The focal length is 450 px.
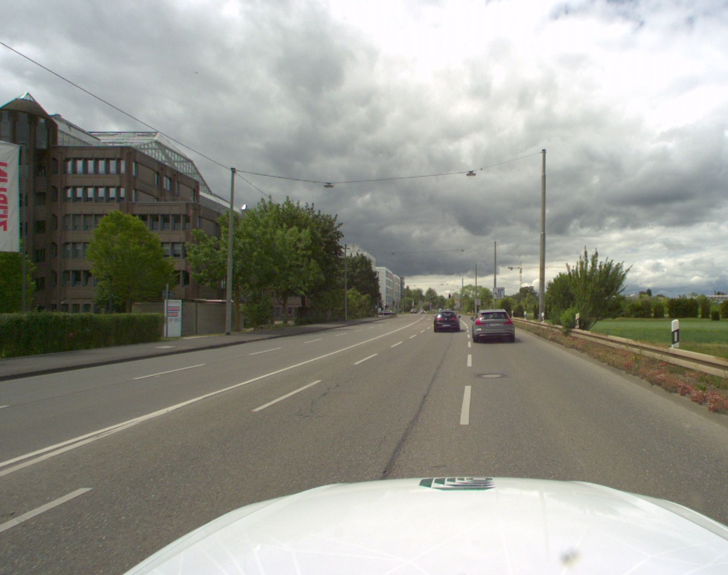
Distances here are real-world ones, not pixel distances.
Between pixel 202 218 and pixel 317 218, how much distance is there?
12.8 meters

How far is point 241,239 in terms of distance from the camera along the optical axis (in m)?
31.0

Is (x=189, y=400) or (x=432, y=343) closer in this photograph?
(x=189, y=400)

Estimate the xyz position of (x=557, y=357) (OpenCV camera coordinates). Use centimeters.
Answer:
(571, 202, 1221)

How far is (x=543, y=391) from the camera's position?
24.4ft

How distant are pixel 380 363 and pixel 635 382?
268 inches

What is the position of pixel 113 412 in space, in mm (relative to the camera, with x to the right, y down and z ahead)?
(-3678, 1896, 7609)

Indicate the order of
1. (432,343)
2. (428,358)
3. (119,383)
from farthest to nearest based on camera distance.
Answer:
(432,343) → (428,358) → (119,383)

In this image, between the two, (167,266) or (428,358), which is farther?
(167,266)

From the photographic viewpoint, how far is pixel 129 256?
29.6 meters

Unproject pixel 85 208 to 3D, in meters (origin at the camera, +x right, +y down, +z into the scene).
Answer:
(-28.87, -8.20, 55.41)

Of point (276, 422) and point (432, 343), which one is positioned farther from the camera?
point (432, 343)

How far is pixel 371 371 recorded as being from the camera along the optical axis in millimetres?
11138

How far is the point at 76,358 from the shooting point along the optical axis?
54.8ft

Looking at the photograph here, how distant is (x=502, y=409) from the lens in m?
6.34

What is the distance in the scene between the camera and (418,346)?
18019 millimetres

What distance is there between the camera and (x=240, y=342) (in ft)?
79.9

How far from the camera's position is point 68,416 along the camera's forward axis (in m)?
7.55

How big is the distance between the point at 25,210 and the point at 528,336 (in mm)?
21605

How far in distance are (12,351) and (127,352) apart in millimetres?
3122

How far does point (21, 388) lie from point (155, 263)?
20182 mm

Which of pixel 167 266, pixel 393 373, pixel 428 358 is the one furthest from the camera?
pixel 167 266

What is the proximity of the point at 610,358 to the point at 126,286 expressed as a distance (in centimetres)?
2950
